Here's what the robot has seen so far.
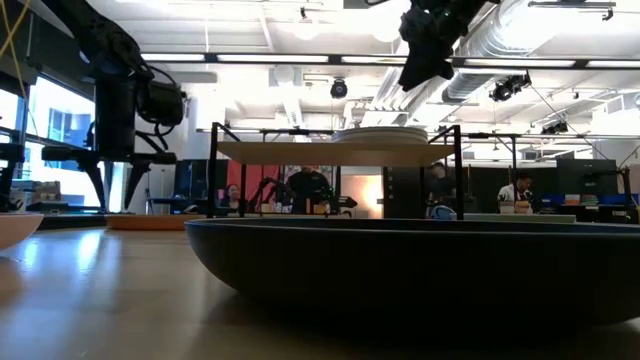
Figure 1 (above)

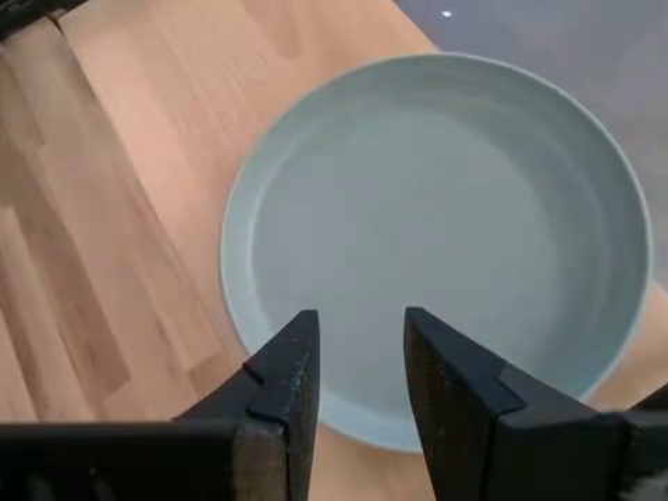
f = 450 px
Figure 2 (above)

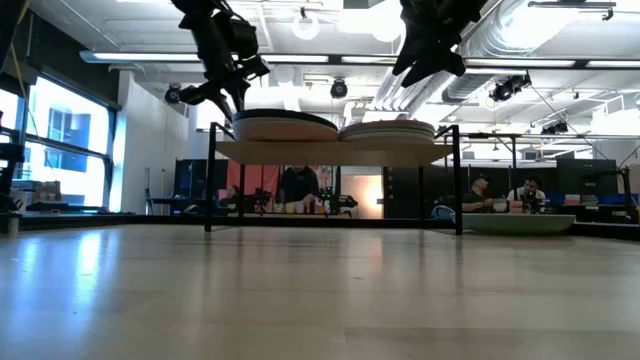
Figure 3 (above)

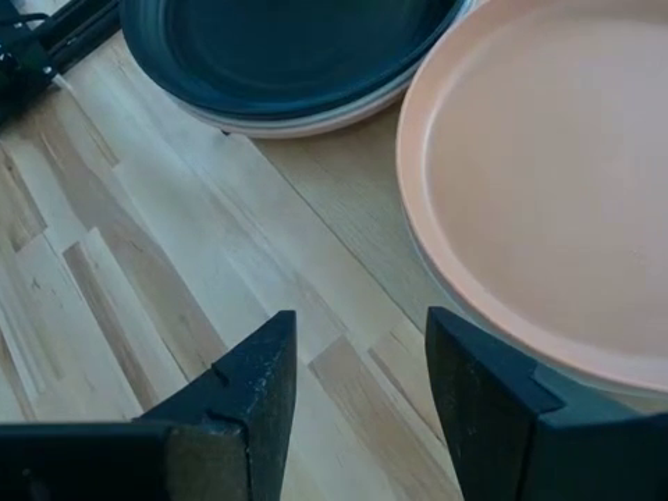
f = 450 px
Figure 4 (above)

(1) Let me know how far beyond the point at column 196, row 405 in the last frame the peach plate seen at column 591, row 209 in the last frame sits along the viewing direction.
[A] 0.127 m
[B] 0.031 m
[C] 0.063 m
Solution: [A] 0.127 m
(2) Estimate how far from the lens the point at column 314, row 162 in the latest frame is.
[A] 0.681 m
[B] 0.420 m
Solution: [B] 0.420 m
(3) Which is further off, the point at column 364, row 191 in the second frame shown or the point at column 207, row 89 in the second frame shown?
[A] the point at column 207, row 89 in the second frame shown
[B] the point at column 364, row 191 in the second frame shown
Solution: [A] the point at column 207, row 89 in the second frame shown
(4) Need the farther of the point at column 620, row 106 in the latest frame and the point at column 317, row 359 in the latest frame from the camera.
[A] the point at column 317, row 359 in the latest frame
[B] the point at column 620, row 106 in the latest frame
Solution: [A] the point at column 317, row 359 in the latest frame
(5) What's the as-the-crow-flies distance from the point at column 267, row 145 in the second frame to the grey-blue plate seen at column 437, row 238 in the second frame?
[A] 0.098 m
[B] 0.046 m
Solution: [A] 0.098 m
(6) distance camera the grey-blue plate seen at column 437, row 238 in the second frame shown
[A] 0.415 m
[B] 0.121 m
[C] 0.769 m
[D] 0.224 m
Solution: [D] 0.224 m
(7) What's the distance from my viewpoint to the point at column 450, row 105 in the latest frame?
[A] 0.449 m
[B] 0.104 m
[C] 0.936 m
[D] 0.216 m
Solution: [D] 0.216 m
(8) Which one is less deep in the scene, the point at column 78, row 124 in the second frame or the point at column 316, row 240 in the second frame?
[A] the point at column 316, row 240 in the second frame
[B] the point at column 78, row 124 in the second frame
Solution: [A] the point at column 316, row 240 in the second frame
